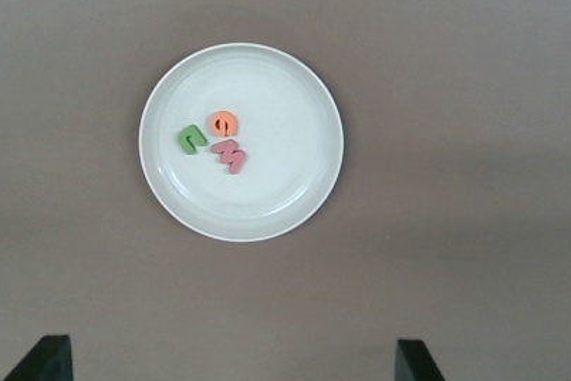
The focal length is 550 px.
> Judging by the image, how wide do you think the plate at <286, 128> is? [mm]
Roughly 199 millimeters.
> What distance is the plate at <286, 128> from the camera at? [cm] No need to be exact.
Roughly 55 centimeters.
